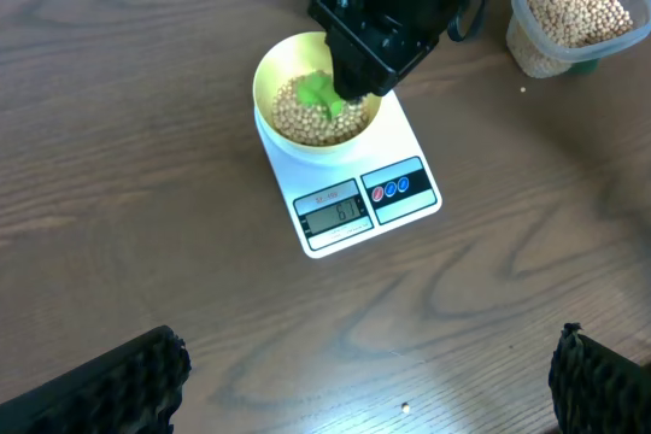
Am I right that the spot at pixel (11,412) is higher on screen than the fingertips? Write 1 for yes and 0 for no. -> 0
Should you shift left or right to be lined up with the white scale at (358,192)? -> left
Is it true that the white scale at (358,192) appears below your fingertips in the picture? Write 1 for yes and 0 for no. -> 0
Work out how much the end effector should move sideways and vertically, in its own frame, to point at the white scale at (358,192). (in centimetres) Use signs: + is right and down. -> (-1.5, 8.0)
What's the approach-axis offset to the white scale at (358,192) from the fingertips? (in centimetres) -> 29.8
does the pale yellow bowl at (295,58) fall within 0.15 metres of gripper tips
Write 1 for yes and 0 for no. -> 0
